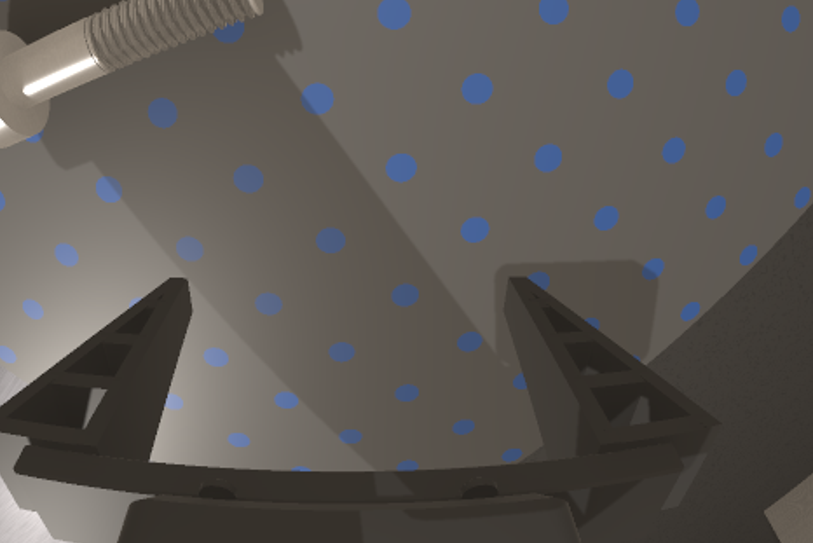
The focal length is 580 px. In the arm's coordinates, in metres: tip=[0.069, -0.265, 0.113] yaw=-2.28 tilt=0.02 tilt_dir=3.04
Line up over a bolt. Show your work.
Bolt: at (93, 49)
Where the gripper would land: (344, 158)
Offset right in the image ≈ -0.074 m
Offset up in the image ≈ 0.047 m
Image right, in the arm's axes = (cos(yaw), sin(yaw)) = (cos(-2.28), sin(-2.28)) = (-0.651, -0.759)
Image up, in the arm's axes = (-sin(yaw), cos(yaw)) = (0.759, -0.651)
Move = offset right * image right + offset up * image up = -0.074 * (-0.651, -0.759) + 0.047 * (0.759, -0.651) = (0.084, 0.026) m
Target = tip + move = (0.069, -0.265) + (0.084, 0.026) = (0.153, -0.239) m
Length of the move = sqrt(0.084^2 + 0.026^2) = 0.088 m
Lined up before the move (within 0.02 m)? 0.088 >= 0.02, so no
